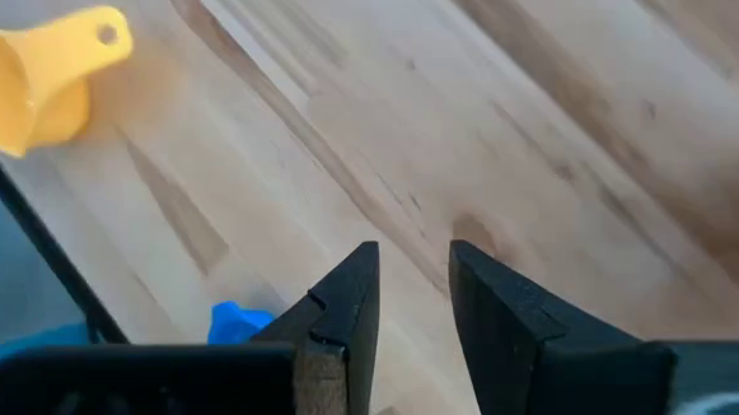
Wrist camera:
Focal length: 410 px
The yellow cup: how far in front of the fingers, along the direction the hand points (inches)?
=> Estimated 5.5 in.
Need the vertical delta between the gripper's pointing axis and the yellow cup in tool coordinates. (in inches)
=> Estimate: 1.5 in up.
Relative to my fingertips, how far to the side is the yellow cup (inches)?
=> Maybe 8.1 in left.
